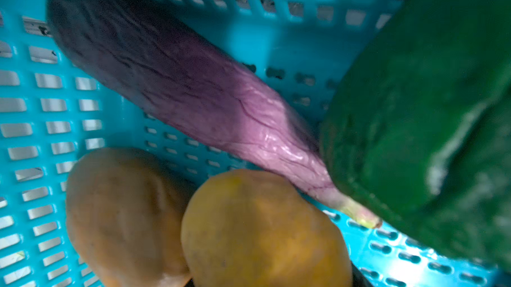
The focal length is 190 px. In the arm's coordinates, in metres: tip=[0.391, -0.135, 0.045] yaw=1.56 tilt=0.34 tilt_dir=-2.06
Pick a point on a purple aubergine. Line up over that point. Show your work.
Purple aubergine: pixel (204, 99)
Where the gripper would land: (285, 234)
Offset right in the picture: about -0.025 m
Offset up in the picture: about 0.077 m
Picture right, in the arm's axes = (cos(yaw), sin(yaw)) = (cos(1.56), sin(1.56)) = (0.011, 1.000)
Picture up, in the arm's axes = (-sin(yaw), cos(yaw)) = (-1.000, 0.011)
Move = offset right * picture right + offset up * picture up = -0.025 * (0.011, 1.000) + 0.077 * (-1.000, 0.011) = (-0.077, -0.024) m
Goal = tip + move = (0.391, -0.135) + (-0.077, -0.024) = (0.314, -0.159) m
Distance to move = sqrt((-0.077)^2 + (-0.024)^2) = 0.081 m
Already lined up (within 0.02 m)? 0.081 >= 0.02, so no
